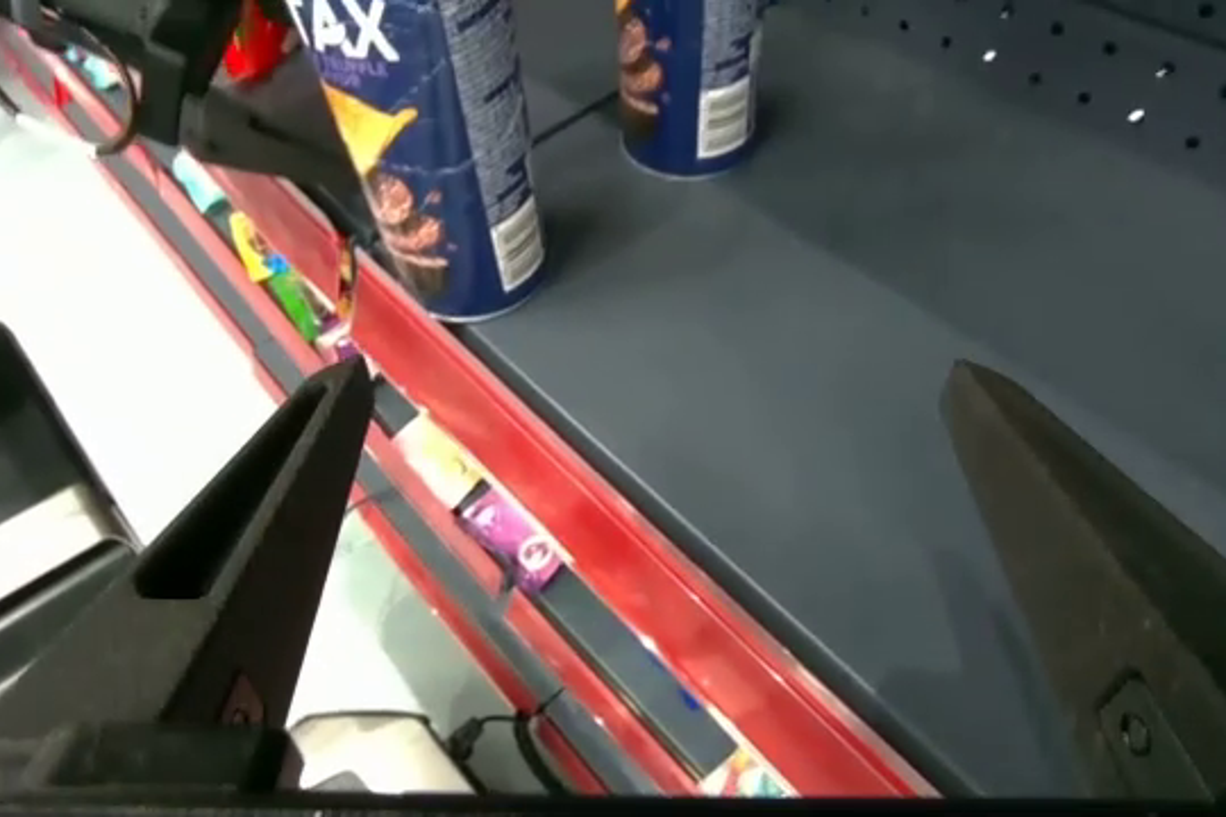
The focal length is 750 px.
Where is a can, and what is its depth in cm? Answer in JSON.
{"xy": [686, 37], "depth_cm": 28.3}
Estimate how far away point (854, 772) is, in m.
0.203
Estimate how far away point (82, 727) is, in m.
0.064
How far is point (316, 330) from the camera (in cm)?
85.7
